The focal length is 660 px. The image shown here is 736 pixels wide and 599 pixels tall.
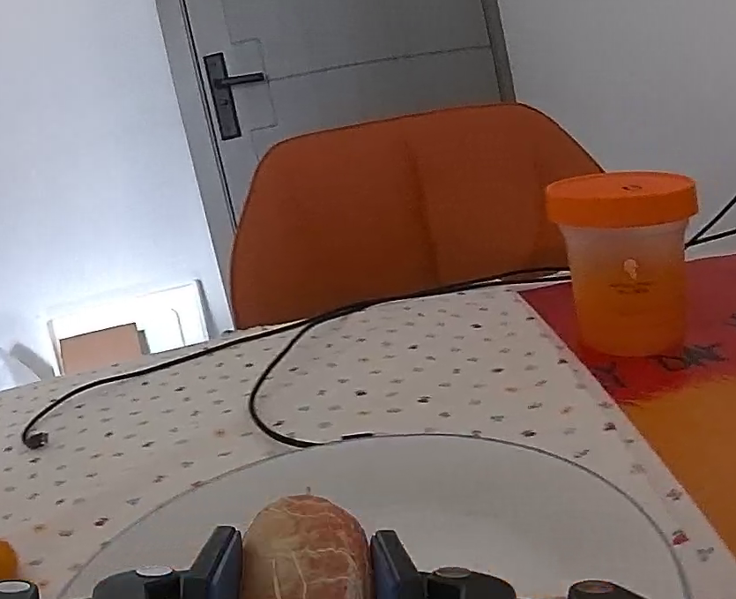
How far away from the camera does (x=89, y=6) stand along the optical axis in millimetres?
1545

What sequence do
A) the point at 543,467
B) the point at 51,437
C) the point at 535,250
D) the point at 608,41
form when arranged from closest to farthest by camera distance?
the point at 543,467 < the point at 51,437 < the point at 535,250 < the point at 608,41

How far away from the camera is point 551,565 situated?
207 mm

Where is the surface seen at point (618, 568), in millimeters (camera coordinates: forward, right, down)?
(183, 80, 81)

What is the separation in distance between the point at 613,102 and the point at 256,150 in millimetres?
917

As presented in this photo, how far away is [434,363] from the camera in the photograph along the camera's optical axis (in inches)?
17.27

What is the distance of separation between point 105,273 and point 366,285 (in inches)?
48.01

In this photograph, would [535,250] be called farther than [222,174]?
No

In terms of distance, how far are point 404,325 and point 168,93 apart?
4.528 ft

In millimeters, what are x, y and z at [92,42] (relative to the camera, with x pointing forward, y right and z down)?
(1573, -718, -715)

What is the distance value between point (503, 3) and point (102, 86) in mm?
1093

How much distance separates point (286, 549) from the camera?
0.12 meters

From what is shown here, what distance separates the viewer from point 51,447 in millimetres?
418

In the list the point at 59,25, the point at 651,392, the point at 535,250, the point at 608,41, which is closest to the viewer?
the point at 651,392

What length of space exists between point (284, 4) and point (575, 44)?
2.494ft

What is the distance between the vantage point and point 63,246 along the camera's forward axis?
1.71 m

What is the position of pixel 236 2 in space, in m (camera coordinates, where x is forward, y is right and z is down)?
(1.594, -0.327, -0.795)

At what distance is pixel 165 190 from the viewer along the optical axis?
5.613ft

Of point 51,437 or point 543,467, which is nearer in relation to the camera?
point 543,467

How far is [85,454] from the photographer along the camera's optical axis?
39.5 centimetres

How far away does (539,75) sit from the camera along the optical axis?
154.6cm

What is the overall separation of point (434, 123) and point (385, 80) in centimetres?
95.6

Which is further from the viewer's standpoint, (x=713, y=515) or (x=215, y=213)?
(x=215, y=213)
